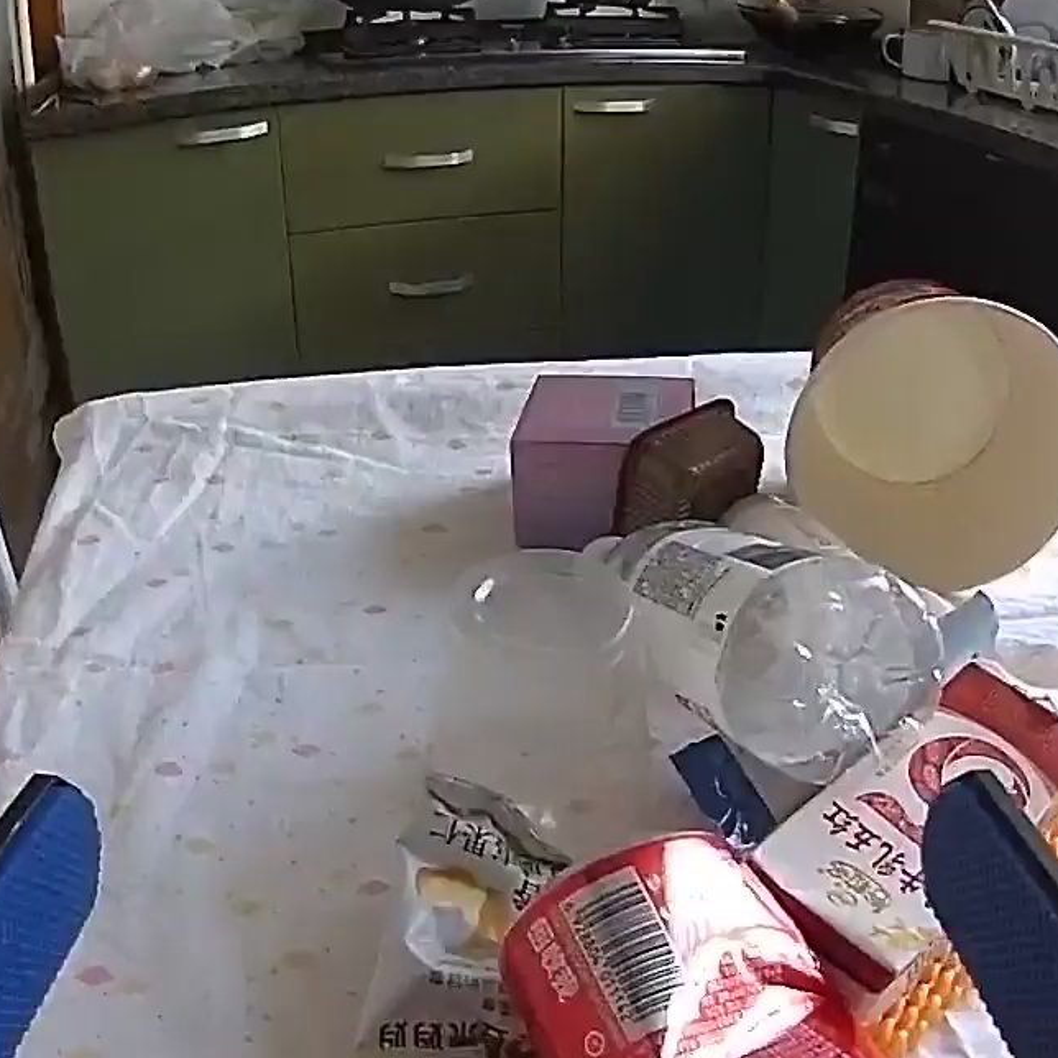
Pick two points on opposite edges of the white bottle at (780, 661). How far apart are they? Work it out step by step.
Actual size ≈ 5.8 cm
Endpoints: (751, 754), (815, 549)
Size in pixels = sqrt((815 - 751)^2 + (754 - 549)^2) = 215 px
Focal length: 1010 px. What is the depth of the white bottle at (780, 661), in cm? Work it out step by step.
Depth = focal length * actual size / size in pixels = 1010 * 5.8 / 215 = 27.2 cm
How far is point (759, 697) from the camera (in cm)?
25.9
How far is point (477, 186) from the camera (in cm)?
160.9
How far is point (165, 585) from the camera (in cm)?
43.1
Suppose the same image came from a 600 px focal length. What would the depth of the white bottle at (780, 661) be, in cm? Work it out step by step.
Depth = focal length * actual size / size in pixels = 600 * 5.8 / 215 = 16.2 cm
